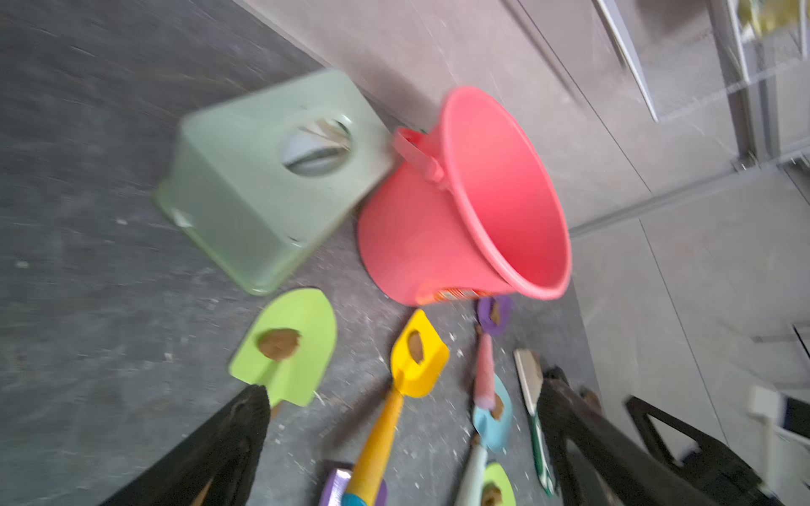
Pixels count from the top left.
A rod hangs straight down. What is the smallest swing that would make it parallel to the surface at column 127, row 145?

90°

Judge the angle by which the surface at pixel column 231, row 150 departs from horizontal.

5°

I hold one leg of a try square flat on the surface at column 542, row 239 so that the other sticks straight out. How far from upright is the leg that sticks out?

77°

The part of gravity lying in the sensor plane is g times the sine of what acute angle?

45°

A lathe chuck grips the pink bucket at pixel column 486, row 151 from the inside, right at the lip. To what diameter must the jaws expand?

197 millimetres

